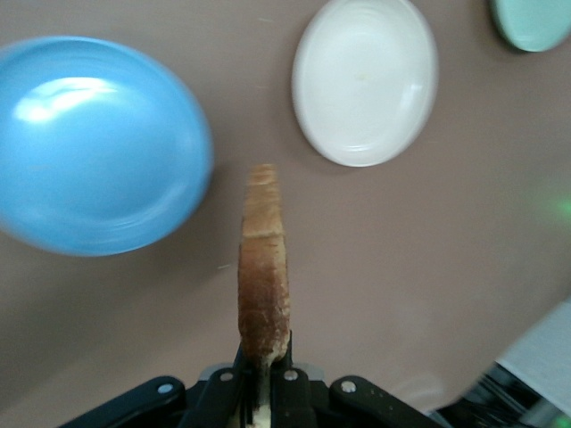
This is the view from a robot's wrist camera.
depth reading for the point at (481, 134) ... 0.56 meters.
larger camera distance the bread slice seen at (263, 268) or the beige plate seen at (366, 80) ... The beige plate.
the point at (369, 339) range from camera ... 0.61 meters.
